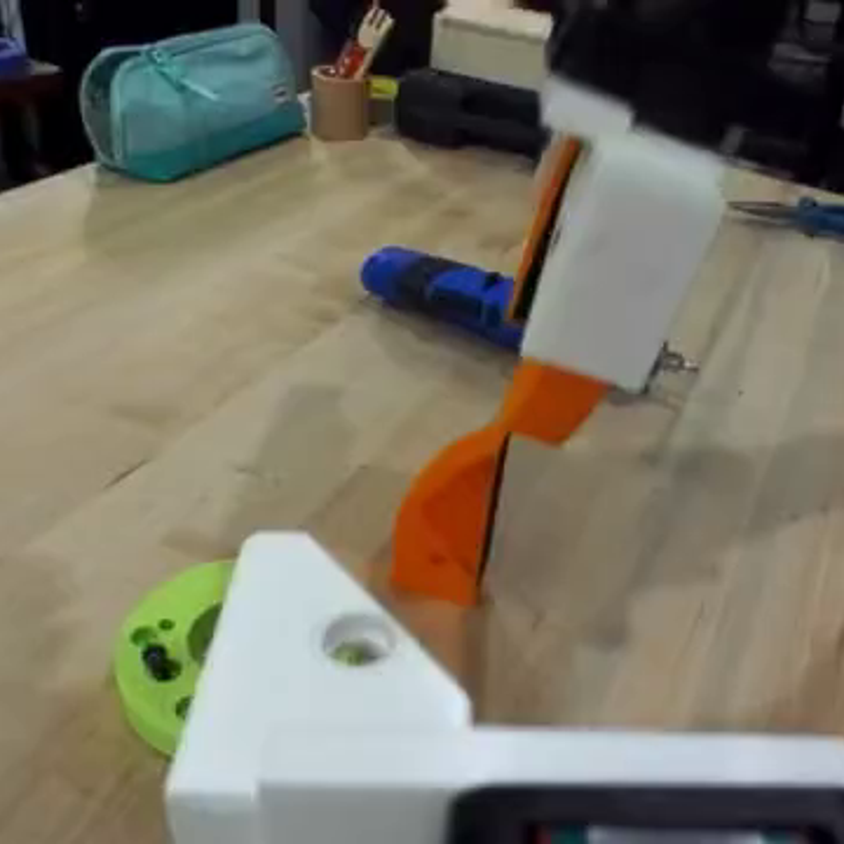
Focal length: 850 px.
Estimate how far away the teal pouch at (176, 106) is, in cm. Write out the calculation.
Real size ≈ 20.1 cm
Edges: (82, 124), (294, 85)
Apparent size = √((294 − 82)² + (124 − 85)²) = 216 px
Depth = focal length × real size ÷ apparent size = 850 × 20.1 ÷ 216 = 79.1 cm
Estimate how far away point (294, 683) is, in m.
0.099
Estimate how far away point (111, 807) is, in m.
0.287
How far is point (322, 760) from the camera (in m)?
0.084
